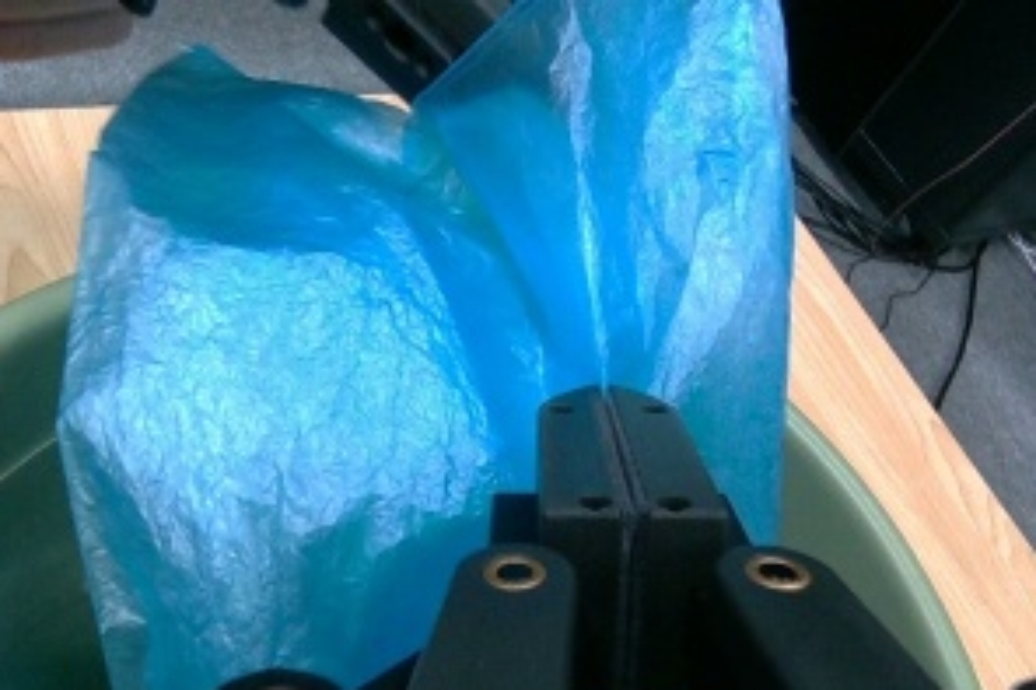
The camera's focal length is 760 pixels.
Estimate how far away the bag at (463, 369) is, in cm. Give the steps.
Physical span ≈ 11.9 cm
Edges: (57, 427), (788, 323)
Apparent span = √((788 - 57)² + (427 - 323)²) = 738 px
Distance = focal length · physical span / apparent span = 760 · 11.9 / 738 = 12.3 cm
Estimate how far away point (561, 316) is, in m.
0.127
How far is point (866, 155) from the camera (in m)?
1.526
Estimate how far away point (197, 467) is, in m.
0.116
